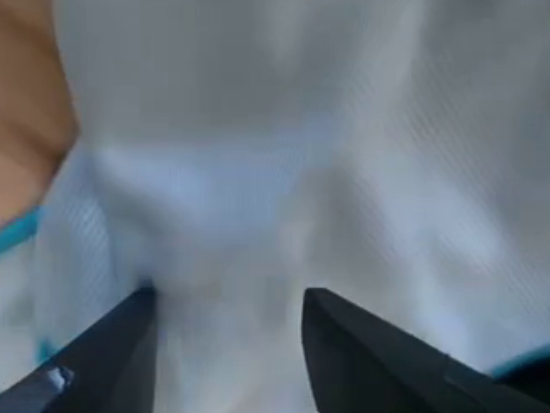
### How much distance separates the camera from the surface at column 447, row 390?
around 7.1 cm

### Distance between the surface at column 374, row 146 and the surface at column 432, row 55 please
around 1.9 cm

### What's the distance to the surface at column 273, row 82 from the camera position?
around 9.8 cm

### Estimate the camera's range to the surface at column 469, row 115.
around 11.1 cm

### Please estimate how far the surface at column 34, row 381 lies from the surface at column 273, row 82.
around 6.2 cm

